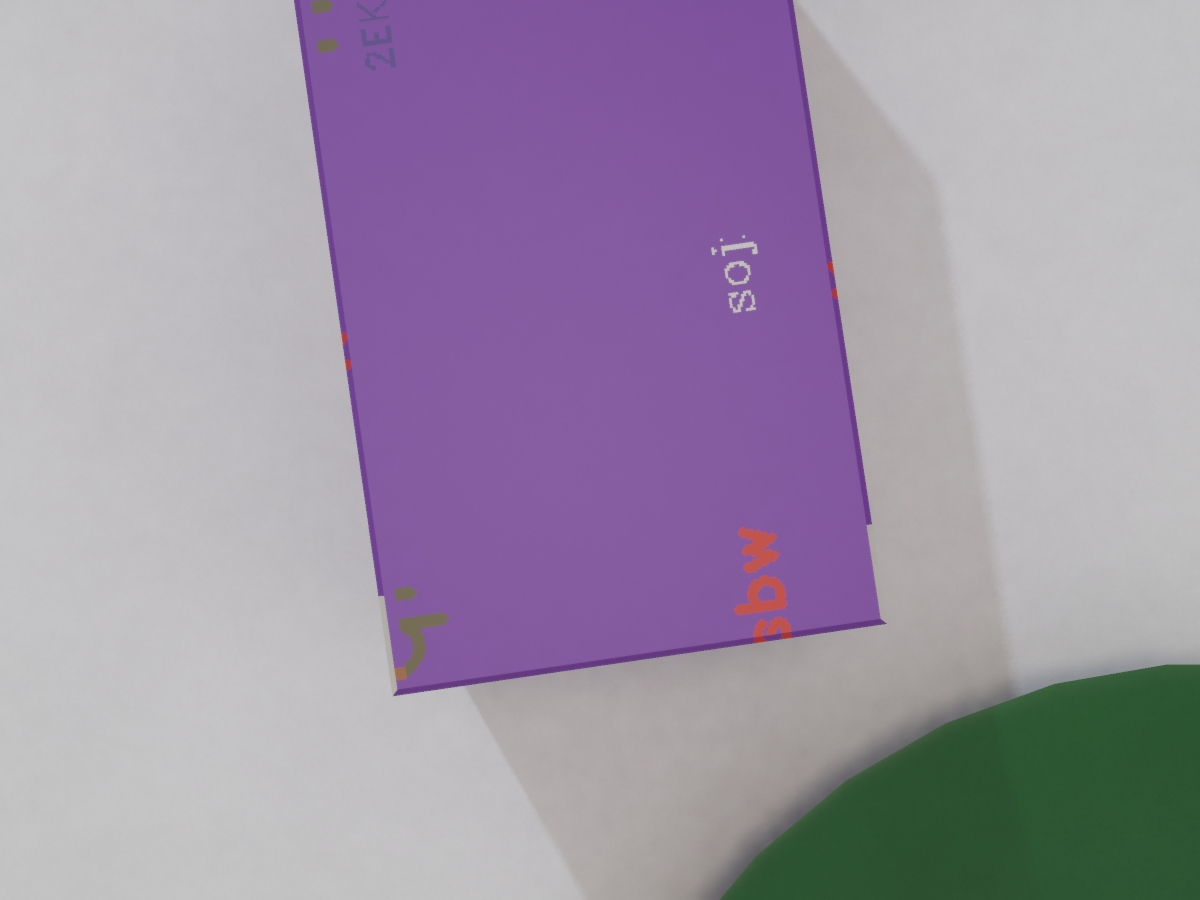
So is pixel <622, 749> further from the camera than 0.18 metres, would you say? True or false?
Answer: True
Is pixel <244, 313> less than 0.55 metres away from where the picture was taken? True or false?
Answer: True
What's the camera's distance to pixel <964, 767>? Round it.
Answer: 0.30 metres
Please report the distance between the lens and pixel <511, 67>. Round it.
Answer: 0.24 metres
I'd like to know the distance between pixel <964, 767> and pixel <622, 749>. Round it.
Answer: 0.06 metres
